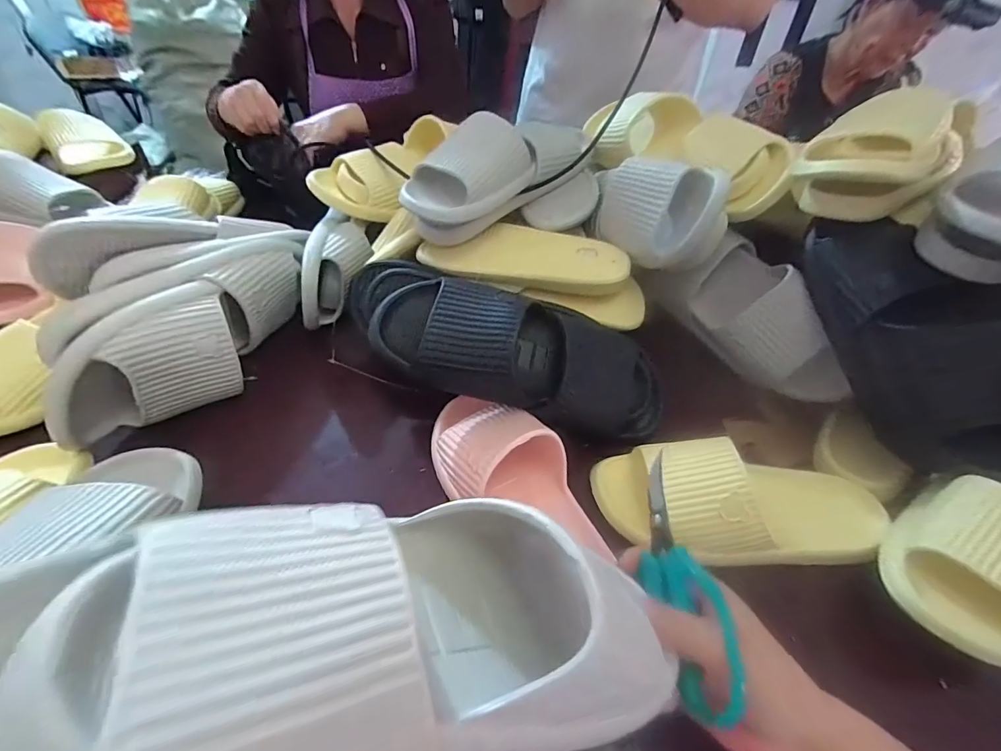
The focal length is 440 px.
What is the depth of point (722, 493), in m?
0.35
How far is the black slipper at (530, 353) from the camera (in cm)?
42.3
